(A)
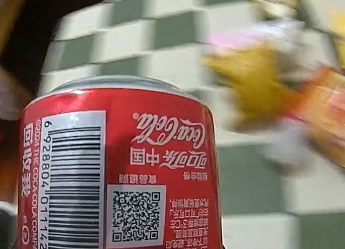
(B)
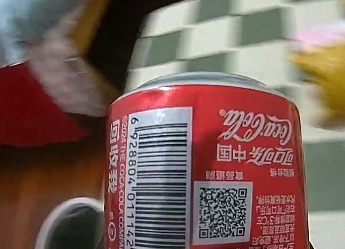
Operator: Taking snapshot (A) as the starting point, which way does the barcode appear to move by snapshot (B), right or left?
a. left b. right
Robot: b
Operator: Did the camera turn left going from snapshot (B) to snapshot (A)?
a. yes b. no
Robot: b
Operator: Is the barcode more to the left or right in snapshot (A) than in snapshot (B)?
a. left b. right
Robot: a
